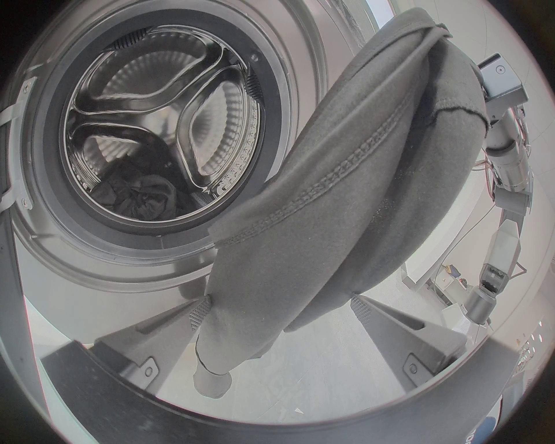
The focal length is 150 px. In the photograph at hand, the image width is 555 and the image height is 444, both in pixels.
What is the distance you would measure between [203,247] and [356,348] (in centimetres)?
72.5

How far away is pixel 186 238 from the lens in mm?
218

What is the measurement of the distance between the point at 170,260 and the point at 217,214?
0.374ft

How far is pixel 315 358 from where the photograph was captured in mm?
399

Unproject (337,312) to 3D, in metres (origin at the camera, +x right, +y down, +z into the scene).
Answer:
(0.292, 0.439, 0.622)

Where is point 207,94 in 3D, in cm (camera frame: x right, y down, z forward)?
(-18.0, -33.2, 29.6)

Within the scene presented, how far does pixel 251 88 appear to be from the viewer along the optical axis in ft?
0.547

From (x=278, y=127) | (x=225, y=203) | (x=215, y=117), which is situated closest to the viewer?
(x=278, y=127)

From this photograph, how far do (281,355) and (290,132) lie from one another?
583mm

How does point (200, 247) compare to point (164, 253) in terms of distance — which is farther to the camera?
point (200, 247)

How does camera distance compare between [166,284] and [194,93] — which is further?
[194,93]

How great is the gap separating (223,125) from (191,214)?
0.314m

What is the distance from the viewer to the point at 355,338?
519 mm

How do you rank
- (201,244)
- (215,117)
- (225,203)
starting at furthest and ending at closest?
1. (215,117)
2. (225,203)
3. (201,244)

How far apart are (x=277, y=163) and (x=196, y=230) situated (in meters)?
0.173

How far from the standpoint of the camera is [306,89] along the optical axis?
165mm

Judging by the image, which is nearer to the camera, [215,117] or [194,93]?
[194,93]

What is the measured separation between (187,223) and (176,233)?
0.033m

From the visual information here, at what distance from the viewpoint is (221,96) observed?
331 millimetres

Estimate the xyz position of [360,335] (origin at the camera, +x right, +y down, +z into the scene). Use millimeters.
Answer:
(395, 535, 542)

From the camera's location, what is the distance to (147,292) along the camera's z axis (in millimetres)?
193

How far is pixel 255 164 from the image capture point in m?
0.246

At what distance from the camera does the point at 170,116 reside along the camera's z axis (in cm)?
26.4
